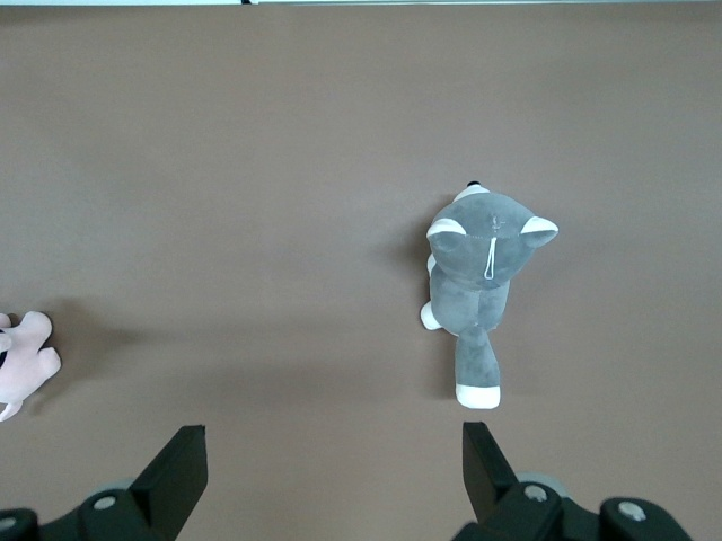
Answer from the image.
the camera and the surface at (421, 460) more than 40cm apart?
Yes.
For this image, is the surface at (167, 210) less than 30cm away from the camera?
No.
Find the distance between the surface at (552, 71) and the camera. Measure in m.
Roughly 0.613m.
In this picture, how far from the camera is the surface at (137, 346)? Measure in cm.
Roughly 62.3cm.
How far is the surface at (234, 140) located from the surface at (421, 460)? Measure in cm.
Roughly 53.2cm.
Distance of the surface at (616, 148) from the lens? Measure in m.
Roughly 0.618m.
